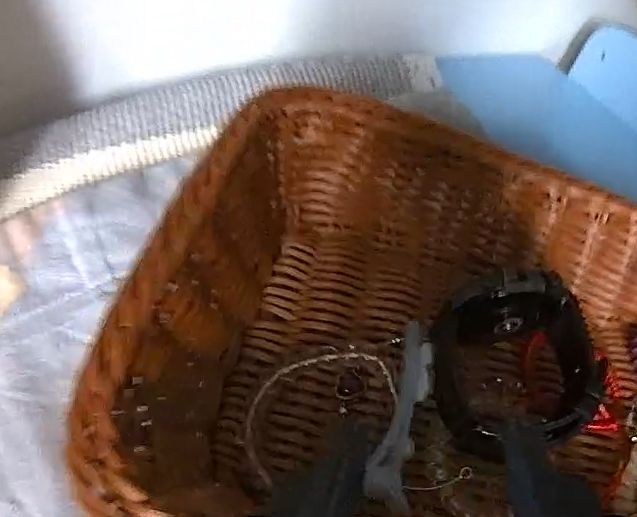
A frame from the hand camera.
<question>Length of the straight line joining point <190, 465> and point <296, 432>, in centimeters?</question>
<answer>4.2 cm</answer>
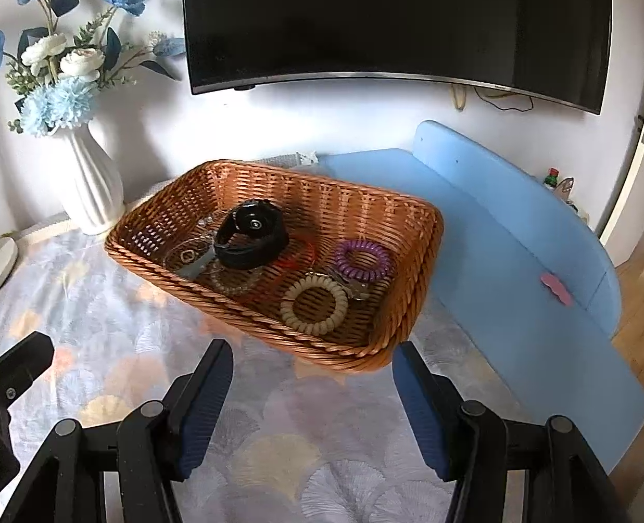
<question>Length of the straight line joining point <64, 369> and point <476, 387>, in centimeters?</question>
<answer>37.0 cm</answer>
